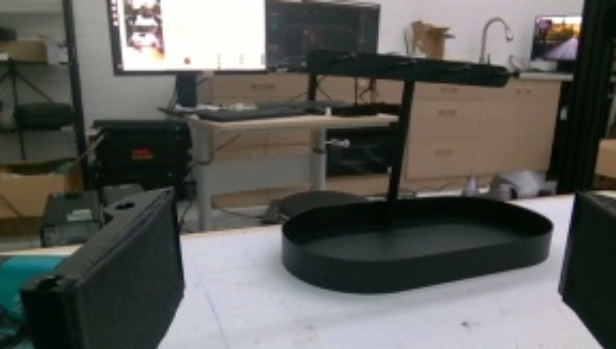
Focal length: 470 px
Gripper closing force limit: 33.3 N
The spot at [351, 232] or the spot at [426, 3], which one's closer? The spot at [351, 232]
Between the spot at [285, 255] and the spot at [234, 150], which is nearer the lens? The spot at [285, 255]
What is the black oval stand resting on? On a white tabletop.
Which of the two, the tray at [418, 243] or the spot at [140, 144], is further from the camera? The spot at [140, 144]
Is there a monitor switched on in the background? Yes, a monitor in the background is switched on.
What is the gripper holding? The gripper isn't holding anything.
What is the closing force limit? 33.3 N
